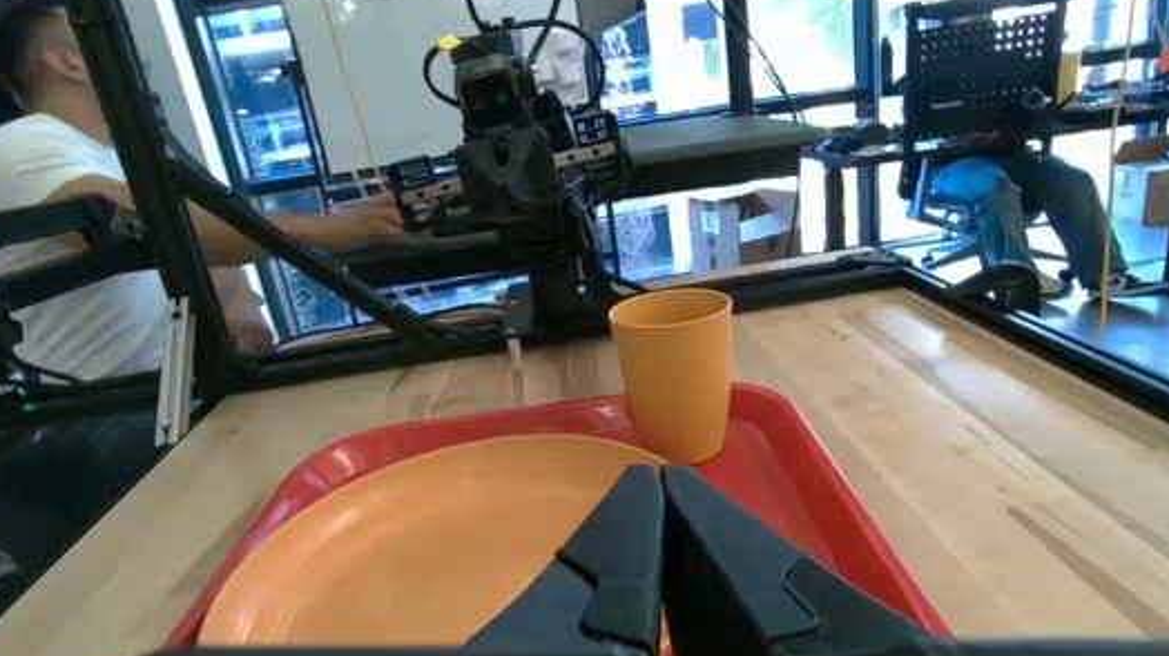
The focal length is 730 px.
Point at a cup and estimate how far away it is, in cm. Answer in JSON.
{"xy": [674, 369], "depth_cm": 46.9}
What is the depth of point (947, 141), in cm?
224.6
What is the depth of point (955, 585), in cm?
34.5
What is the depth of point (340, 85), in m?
3.008
